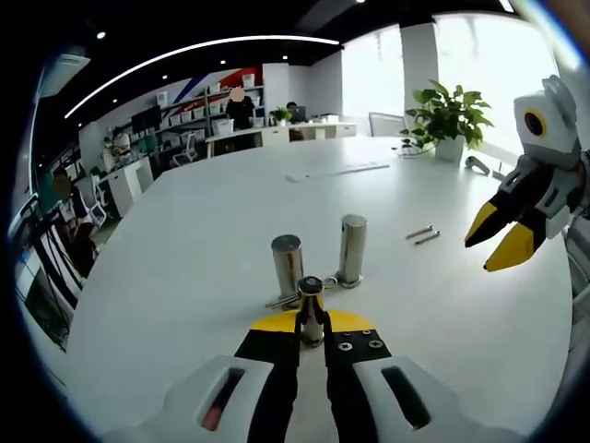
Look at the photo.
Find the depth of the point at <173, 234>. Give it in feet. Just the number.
0.8
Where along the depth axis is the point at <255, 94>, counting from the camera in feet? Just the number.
13.8
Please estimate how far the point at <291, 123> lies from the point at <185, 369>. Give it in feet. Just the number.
12.2
